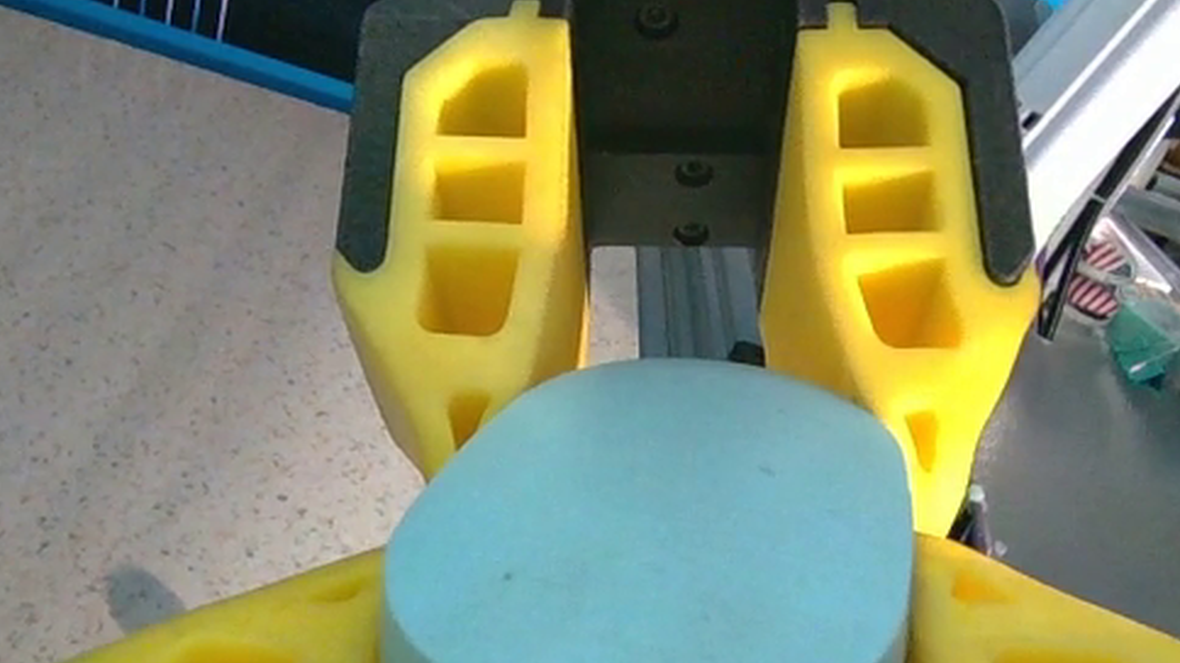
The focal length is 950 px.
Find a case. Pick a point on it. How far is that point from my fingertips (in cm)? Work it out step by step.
Where the fingertips would meet: at (651, 600), depth ≈ 9.3 cm
Case: at (654, 547), depth ≈ 7.1 cm
Forward = object depth − fingertip depth = 7.1 − 9.3 = -2.2 cm
Right of the fingertips ≈ 0.0 cm
Down from the fingertips ≈ -1.2 cm
Straight-line distance = √(forward² + right² + down²) = √((-2.2)² + 0.0² + (-1.2)²) = 2.5 cm
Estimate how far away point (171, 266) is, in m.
0.46
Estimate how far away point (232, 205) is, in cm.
51.7
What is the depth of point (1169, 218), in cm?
115.8
